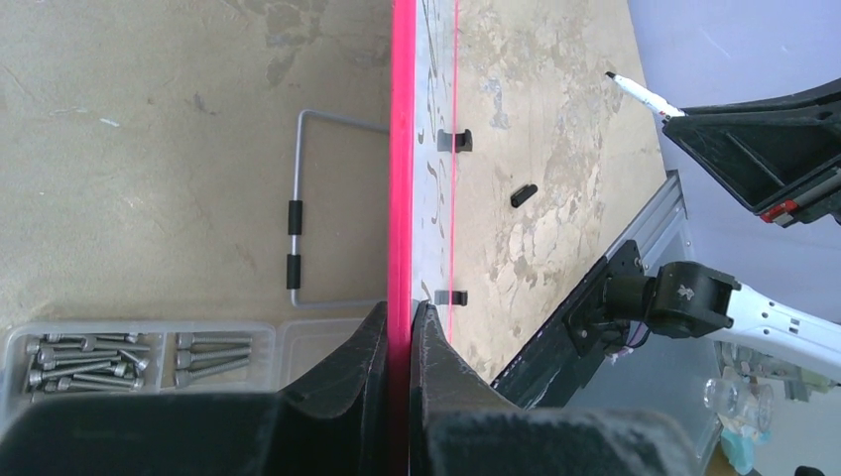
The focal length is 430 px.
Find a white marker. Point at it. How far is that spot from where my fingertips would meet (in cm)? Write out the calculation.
Where the fingertips would meet: pixel (404, 312), depth ≈ 14.8 cm
White marker: pixel (656, 103), depth ≈ 29.5 cm
Forward = object depth - fingertip depth = 29.5 - 14.8 = 14.7 cm
Right of the fingertips ≈ 16.8 cm
Down from the fingertips ≈ -12.1 cm
Distance = sqrt(forward^2 + right^2 + down^2) = sqrt(14.7^2 + 16.8^2 + (-12.1)^2) = 25.4 cm
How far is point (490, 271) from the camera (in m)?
0.469
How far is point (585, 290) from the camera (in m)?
0.578
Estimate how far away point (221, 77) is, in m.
0.295
